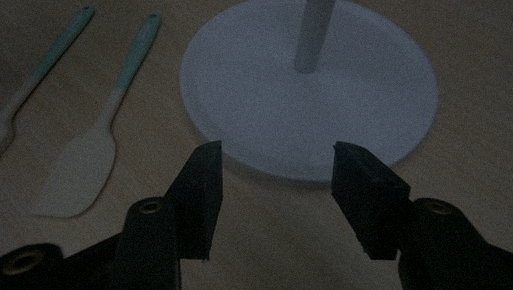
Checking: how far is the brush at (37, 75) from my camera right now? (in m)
0.224
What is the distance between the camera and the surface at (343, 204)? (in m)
0.093
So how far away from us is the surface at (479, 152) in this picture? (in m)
0.191
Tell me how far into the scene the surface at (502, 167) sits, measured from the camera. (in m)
0.185
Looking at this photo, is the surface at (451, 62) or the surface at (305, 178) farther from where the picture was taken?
surface at (451, 62)
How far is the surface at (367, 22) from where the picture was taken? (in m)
0.250
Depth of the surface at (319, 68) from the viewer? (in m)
0.220
